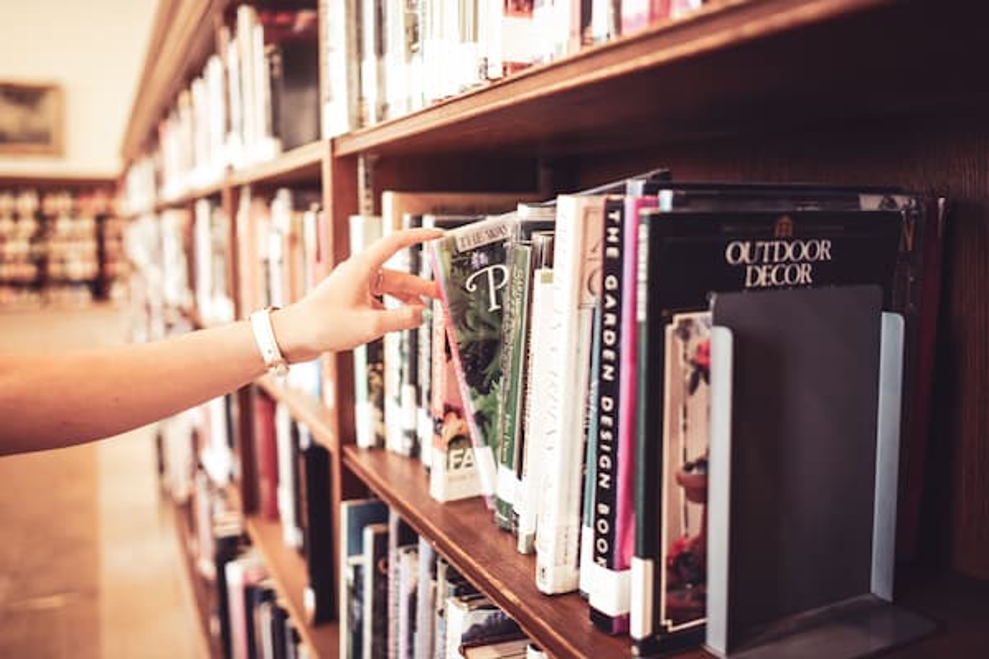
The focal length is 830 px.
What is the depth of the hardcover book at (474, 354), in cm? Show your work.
Edge pixels: (511, 212), (487, 498)
Physical size ≈ 31.8 cm
Size in the image = √((511 − 487)² + (498 − 212)²) = 287 px
Distance from the camera = focal length × physical size / size in the image = 830 × 31.8 / 287 = 92.0 cm
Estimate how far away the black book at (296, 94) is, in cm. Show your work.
Edge pixels: (291, 38), (296, 147)
Physical size ≈ 22.6 cm
Size in the image = √((296 − 291)² + (147 − 38)²) = 109 px
Distance from the camera = focal length × physical size / size in the image = 830 × 22.6 / 109 = 172.1 cm
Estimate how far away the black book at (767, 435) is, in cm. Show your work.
Edge pixels: (772, 212), (764, 658)
Physical size ≈ 32.1 cm
Size in the image = √((772 − 764)² + (658 − 212)²) = 446 px
Distance from the camera = focal length × physical size / size in the image = 830 × 32.1 / 446 = 59.7 cm
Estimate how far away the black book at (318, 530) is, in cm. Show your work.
Edge pixels: (312, 438), (322, 624)
Physical size ≈ 32.5 cm
Size in the image = √((322 − 312)² + (624 − 438)²) = 186 px
Distance from the camera = focal length × physical size / size in the image = 830 × 32.5 / 186 = 145.0 cm
